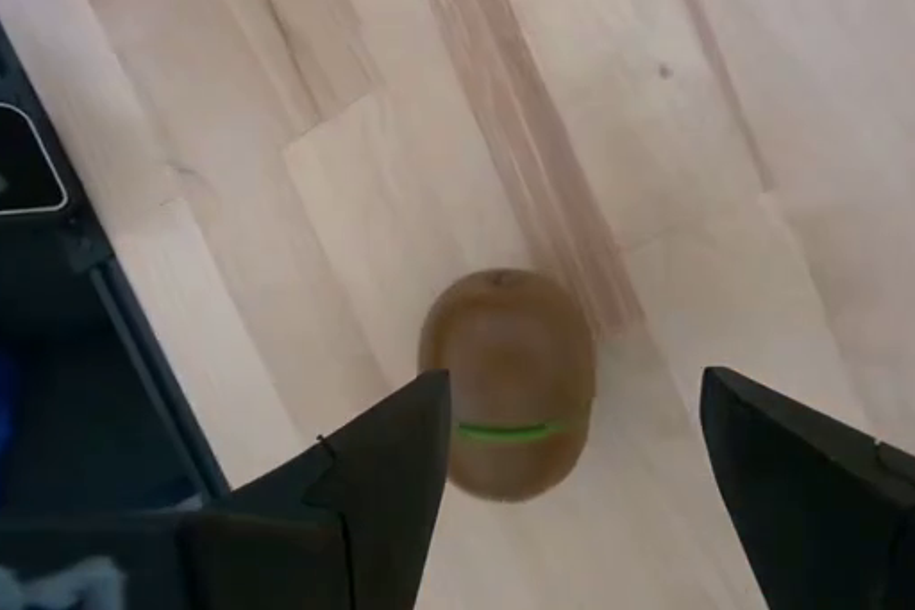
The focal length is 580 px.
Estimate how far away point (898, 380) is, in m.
0.162
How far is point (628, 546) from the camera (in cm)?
19.9
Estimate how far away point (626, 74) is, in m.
0.164
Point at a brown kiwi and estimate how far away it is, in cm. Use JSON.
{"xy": [506, 333], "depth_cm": 14.9}
